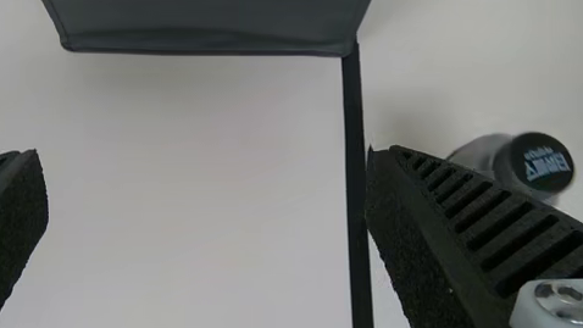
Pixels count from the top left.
For the black cap at pixel (540, 161), is its width over 50 mm? (yes/no)
Answer: No.
